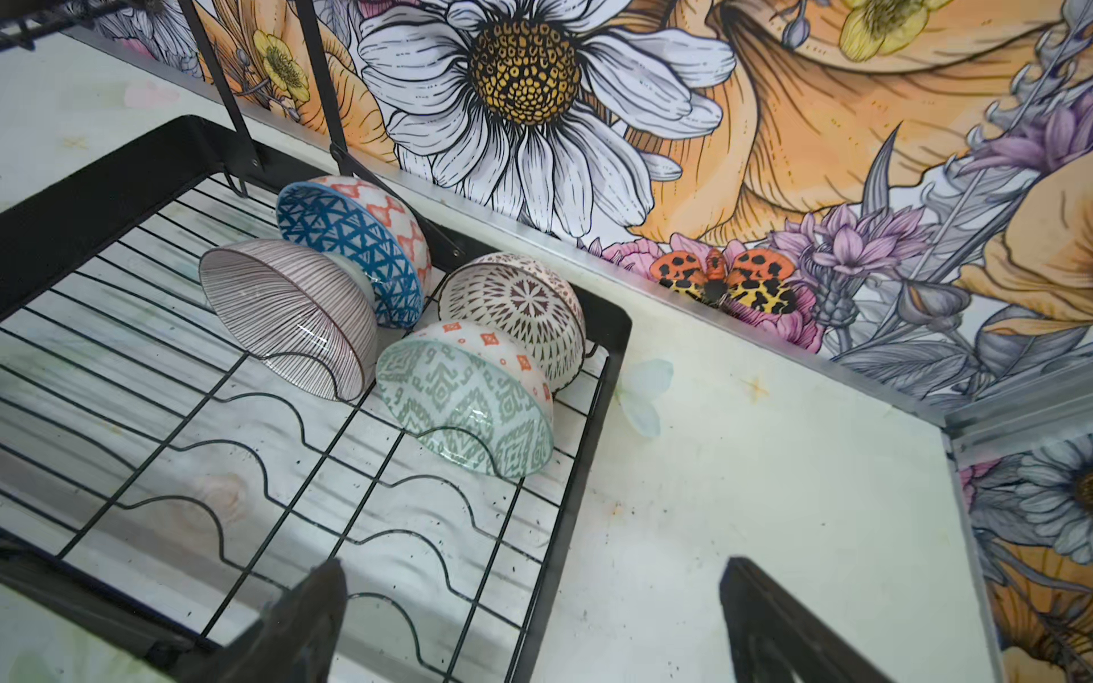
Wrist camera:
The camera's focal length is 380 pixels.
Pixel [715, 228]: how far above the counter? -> Around 2.7 inches
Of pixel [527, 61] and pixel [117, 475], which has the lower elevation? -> Pixel [117, 475]
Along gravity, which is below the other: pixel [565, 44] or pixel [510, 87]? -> Pixel [510, 87]
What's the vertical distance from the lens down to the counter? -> Around 11.5 inches
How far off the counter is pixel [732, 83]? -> Around 6.9 inches
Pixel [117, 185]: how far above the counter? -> Around 2.0 inches
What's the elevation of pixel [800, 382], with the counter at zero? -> Around 0.0 inches
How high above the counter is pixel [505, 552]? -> Around 0.6 inches
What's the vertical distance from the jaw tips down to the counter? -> Around 7.4 inches
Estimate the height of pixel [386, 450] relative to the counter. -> Around 0.6 inches
